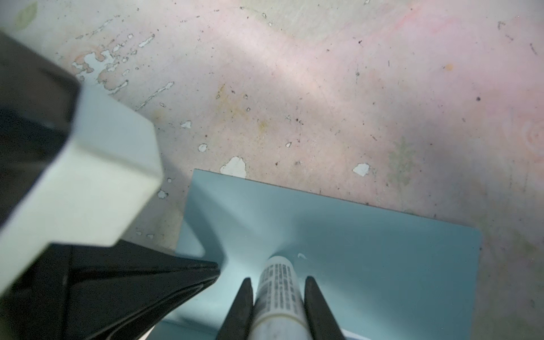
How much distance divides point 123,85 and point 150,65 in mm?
28

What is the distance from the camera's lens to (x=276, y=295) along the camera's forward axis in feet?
0.260

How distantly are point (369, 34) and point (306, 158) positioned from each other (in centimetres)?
11.2

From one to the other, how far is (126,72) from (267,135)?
13.5 centimetres

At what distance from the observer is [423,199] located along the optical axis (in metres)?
0.146

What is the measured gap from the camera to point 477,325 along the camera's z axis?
0.447ft

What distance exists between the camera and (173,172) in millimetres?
156

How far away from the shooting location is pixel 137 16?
17.1 centimetres

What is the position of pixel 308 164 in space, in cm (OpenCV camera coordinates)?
(2.5, -1.0, 15.2)

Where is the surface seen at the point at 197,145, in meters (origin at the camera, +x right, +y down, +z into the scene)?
(-0.065, -0.025, 0.157)

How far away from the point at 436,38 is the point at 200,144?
0.690ft

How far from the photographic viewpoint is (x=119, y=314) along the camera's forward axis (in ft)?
0.261

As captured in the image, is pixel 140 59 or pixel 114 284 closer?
pixel 114 284

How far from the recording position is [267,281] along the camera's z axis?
91 millimetres

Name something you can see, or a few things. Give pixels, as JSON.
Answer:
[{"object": "white glue stick", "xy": [278, 272]}]

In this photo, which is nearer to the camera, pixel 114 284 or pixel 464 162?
pixel 114 284

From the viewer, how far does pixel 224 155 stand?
15.6 centimetres

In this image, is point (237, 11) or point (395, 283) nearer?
point (395, 283)
